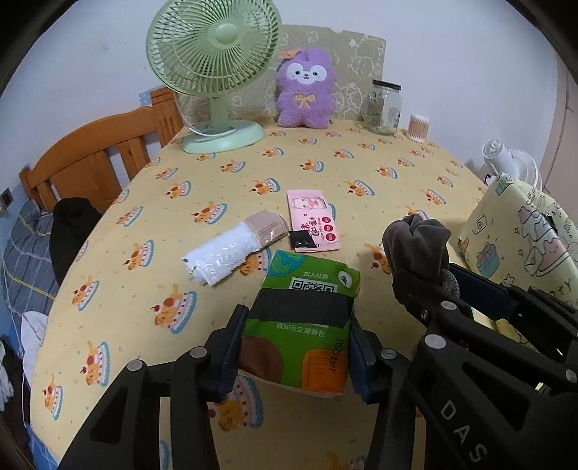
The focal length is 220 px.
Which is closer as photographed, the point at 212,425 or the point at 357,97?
the point at 212,425

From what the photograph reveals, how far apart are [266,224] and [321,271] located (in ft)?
0.296

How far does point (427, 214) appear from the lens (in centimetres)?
23.6

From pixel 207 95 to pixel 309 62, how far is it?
283mm

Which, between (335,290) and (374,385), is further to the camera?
(335,290)

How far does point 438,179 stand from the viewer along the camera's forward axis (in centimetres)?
31.2

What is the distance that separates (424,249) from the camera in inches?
3.91

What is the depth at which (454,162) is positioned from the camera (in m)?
0.398

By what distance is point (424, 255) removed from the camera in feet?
0.324

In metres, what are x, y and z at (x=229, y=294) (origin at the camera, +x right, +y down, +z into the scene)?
(-0.047, 0.031, 0.162)

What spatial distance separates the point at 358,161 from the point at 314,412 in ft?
1.130

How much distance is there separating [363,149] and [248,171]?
0.731 feet

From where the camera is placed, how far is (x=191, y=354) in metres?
0.074

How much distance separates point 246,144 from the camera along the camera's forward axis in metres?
0.374

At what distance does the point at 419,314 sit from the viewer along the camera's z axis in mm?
86

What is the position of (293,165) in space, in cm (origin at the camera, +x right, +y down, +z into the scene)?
(0.2, -12.9, 31.0)

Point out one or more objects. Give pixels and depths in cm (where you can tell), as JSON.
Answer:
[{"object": "green fan", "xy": [216, 72], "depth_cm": 23.1}, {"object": "glass jar", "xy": [382, 108]}, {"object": "yellow tablecloth", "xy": [325, 173], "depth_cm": 29.4}, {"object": "wooden chair", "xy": [90, 169]}, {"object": "green tissue pack", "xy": [303, 318], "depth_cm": 9.8}, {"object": "purple plush", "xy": [305, 90], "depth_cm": 39.6}]

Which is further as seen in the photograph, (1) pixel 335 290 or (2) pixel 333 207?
(2) pixel 333 207
